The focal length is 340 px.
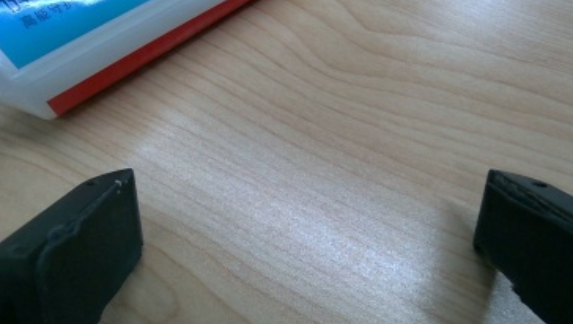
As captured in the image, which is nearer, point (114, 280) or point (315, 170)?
point (114, 280)

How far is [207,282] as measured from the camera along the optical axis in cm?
9.3

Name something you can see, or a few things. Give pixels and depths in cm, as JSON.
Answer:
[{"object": "toothpaste tube", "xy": [101, 27], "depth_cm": 9.7}]

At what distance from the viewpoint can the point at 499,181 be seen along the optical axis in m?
0.077

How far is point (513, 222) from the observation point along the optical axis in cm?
7.3

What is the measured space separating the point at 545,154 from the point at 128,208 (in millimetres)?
125

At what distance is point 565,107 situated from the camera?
0.120 meters

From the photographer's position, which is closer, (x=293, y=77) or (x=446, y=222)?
(x=446, y=222)

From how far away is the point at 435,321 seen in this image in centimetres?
9.0

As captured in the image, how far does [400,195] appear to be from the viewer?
10.5 cm

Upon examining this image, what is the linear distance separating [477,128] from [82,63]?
0.126 m

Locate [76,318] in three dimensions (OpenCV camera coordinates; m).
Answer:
(-0.037, 0.028, 0.059)

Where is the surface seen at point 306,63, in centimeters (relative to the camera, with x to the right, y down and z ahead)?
(0.7, -3.6, 12.7)

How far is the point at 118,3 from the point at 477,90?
0.399 feet

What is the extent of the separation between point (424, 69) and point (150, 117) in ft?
0.326

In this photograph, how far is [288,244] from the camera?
98 mm

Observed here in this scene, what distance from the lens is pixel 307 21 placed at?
0.449ft

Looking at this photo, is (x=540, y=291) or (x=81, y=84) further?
(x=81, y=84)
